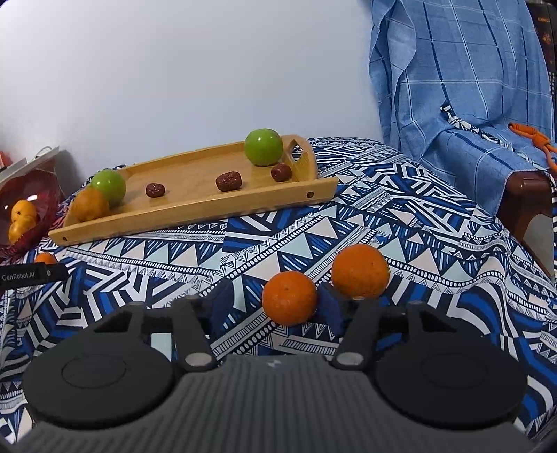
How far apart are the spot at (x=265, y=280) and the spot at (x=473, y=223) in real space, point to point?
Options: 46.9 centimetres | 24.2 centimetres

24.2 centimetres

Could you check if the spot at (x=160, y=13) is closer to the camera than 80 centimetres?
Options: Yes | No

Yes

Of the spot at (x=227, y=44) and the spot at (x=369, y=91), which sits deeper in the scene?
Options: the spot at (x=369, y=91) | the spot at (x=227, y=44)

the spot at (x=369, y=91)

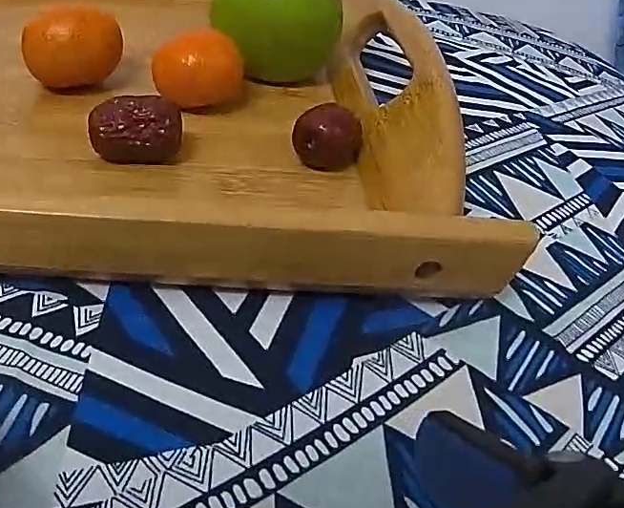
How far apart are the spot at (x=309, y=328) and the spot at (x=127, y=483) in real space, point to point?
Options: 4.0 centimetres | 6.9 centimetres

6.9 centimetres

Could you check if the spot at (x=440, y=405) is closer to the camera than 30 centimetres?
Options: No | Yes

Yes

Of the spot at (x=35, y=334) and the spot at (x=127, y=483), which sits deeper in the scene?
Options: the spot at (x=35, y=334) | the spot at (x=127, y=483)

the spot at (x=35, y=334)

